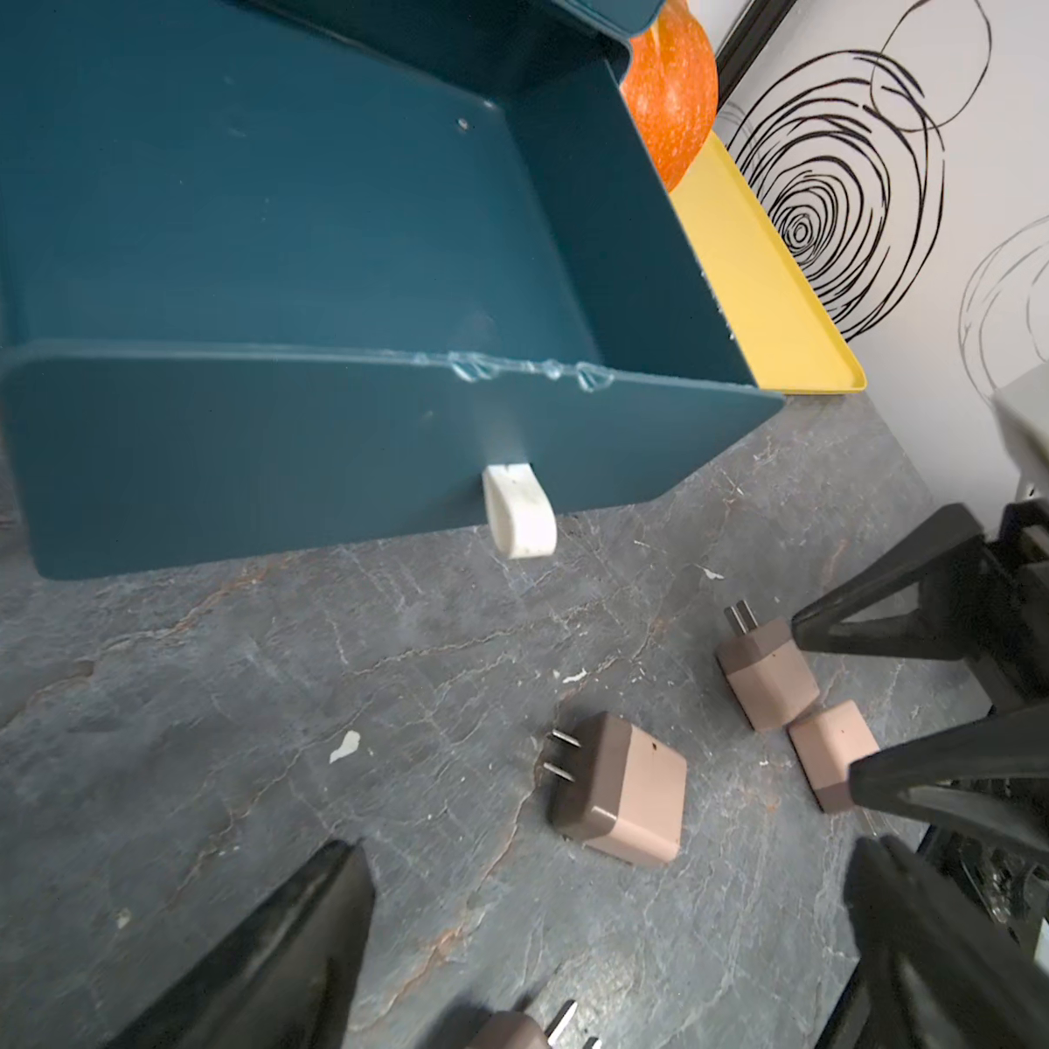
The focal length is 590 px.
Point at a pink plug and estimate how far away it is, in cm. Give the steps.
Pixel: (619, 789)
Opposite edges: (560, 783), (684, 795)
Size in pixels = sqrt((684 - 560)^2 + (795 - 783)^2) = 125 px
Actual size ≈ 5.0 cm
Distance from the camera = focal length * actual size / size in pixels = 590 * 5.0 / 125 = 23.6 cm
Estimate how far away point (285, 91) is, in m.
0.199
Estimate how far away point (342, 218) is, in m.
0.194
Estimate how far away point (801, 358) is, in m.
0.578
